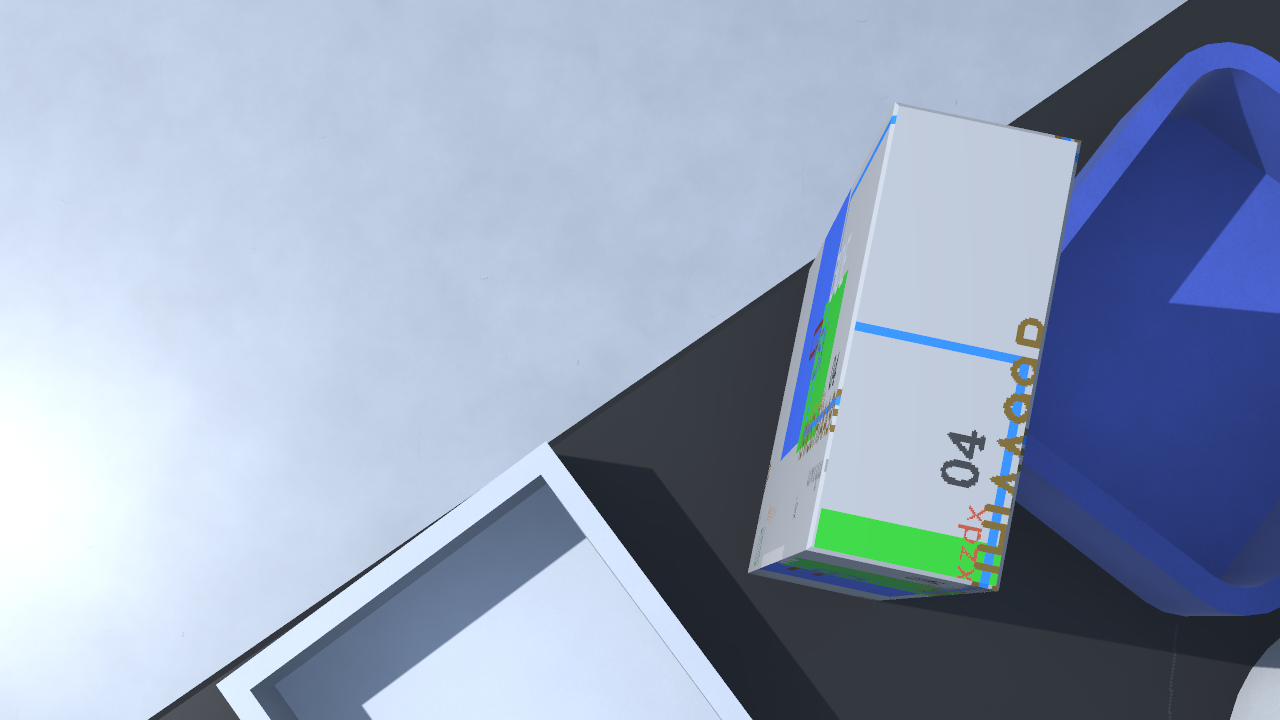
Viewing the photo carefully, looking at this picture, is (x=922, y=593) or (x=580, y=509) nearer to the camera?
(x=922, y=593)

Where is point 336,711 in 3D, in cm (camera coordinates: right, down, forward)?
(-8.4, 9.7, 50.9)

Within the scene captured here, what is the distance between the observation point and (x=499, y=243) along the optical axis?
3.886 ft

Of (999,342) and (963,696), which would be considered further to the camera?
(963,696)

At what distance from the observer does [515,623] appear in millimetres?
513

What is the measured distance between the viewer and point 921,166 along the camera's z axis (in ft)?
1.165

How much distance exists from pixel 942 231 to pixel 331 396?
856mm

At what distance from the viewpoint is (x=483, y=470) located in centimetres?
116.4

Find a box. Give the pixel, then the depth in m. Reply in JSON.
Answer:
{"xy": [918, 363], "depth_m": 0.350}

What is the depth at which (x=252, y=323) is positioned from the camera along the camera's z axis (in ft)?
3.860

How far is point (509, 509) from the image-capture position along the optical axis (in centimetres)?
51.3

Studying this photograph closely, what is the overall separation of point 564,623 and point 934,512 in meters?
0.189

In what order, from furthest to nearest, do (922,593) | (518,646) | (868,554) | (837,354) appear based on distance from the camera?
1. (518,646)
2. (922,593)
3. (837,354)
4. (868,554)

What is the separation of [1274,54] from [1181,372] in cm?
9.9

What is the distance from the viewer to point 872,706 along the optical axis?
20.20 inches

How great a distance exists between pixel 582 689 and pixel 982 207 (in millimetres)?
213

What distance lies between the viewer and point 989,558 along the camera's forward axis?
1.131ft

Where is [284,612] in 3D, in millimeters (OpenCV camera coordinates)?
(-221, 157, 1151)
